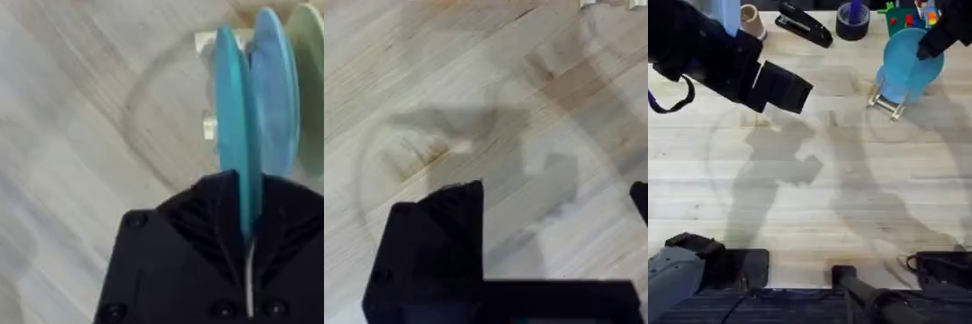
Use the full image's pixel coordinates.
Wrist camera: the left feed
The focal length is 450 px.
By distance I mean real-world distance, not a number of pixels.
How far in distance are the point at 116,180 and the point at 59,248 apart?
88 millimetres

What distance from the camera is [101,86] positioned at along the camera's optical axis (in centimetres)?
37.4

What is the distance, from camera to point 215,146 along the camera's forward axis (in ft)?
1.23

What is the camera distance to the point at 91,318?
1.479ft

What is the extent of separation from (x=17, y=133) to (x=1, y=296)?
0.537ft

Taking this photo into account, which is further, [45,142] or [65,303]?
[65,303]

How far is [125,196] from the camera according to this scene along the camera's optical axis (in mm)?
402

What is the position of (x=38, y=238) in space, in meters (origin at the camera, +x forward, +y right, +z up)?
(0.430, -0.108, -0.069)

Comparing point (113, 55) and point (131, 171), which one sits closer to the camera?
point (113, 55)

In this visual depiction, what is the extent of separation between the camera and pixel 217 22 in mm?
342

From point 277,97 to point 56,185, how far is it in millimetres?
227

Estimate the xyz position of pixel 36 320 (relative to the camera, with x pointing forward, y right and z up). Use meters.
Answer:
(0.461, -0.118, -0.152)

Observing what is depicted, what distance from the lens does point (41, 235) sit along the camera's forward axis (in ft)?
1.40

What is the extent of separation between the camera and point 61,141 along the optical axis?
0.40m

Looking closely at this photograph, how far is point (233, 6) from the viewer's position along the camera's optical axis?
0.34 m

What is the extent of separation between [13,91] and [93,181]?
0.316ft

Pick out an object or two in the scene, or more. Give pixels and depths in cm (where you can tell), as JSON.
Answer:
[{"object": "turquoise plate", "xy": [238, 111]}, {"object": "cream plate", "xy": [313, 86], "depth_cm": 25.0}, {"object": "pale blue plate", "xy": [274, 94], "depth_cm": 25.9}]

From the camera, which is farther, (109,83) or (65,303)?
(65,303)
